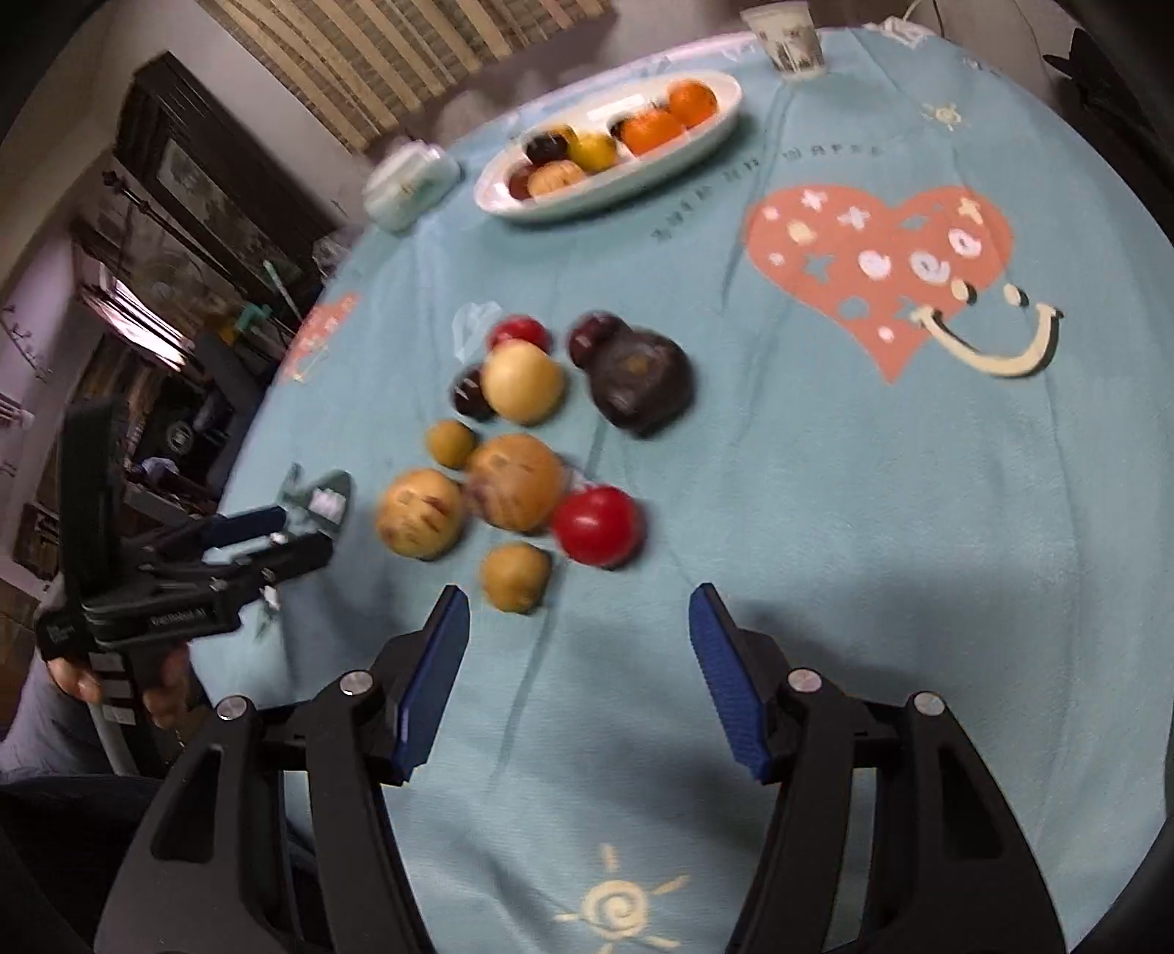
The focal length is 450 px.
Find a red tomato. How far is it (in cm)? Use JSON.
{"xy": [596, 525], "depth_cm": 15.5}
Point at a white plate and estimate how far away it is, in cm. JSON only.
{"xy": [596, 111], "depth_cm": 35.8}
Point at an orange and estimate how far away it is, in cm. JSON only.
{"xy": [654, 127], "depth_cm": 24.7}
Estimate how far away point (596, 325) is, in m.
0.20
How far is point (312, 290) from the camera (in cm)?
140.3
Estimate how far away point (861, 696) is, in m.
0.11
